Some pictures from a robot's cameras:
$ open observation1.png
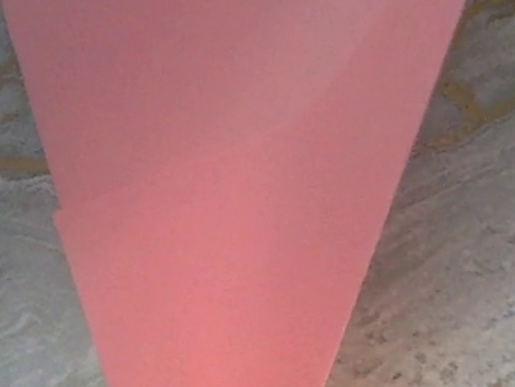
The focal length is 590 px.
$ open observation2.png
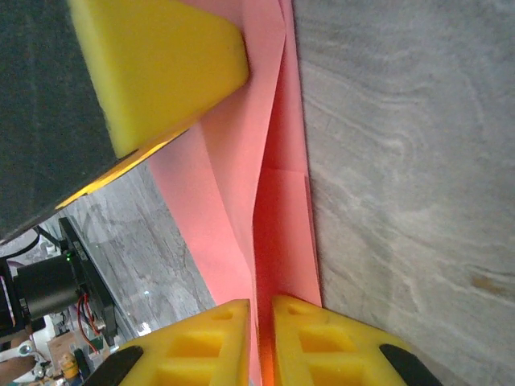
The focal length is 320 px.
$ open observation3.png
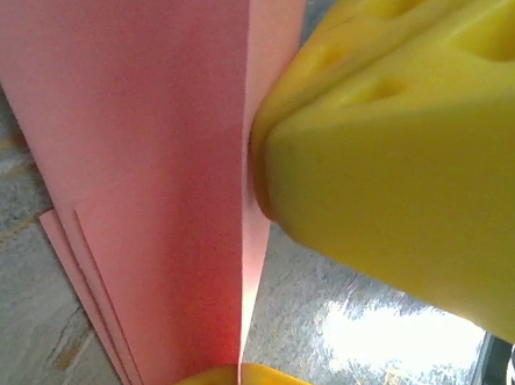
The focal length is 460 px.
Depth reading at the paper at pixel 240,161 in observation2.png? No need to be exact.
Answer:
9 centimetres.
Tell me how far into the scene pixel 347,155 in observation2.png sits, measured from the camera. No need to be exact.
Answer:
7 centimetres.
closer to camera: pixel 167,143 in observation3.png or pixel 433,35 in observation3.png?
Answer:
Pixel 433,35 in observation3.png.
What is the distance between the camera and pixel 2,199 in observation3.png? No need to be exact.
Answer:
6 centimetres.
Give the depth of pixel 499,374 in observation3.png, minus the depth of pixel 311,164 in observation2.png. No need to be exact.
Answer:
19 centimetres.
